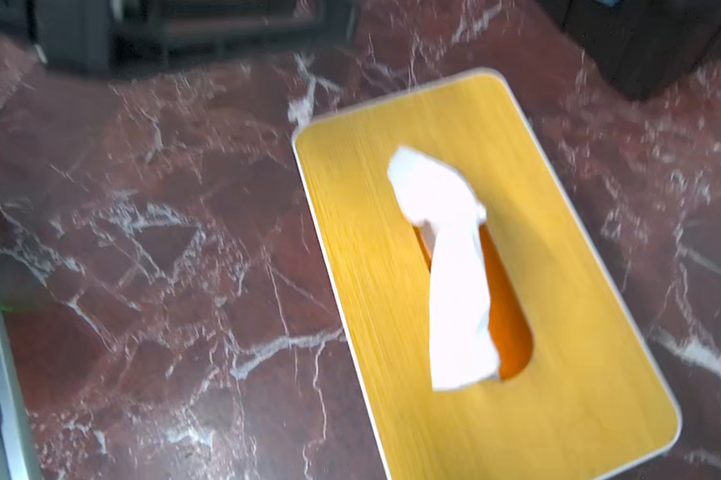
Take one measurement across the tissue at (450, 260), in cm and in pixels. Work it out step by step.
True span: about 8.4 cm
Edges: (429, 157), (476, 382)
Span in the image = sqrt((476 - 429)^2 + (382 - 157)^2) = 230 px
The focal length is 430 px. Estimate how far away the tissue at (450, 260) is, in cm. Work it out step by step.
Distance from the camera = focal length * true span / span in the image = 430 * 8.4 / 230 = 15.7 cm
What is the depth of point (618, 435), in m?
0.187
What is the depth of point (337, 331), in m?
0.299
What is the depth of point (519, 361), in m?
0.197
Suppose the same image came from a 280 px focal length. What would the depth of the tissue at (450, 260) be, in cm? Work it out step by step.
Distance from the camera = focal length * true span / span in the image = 280 * 8.4 / 230 = 10.2 cm
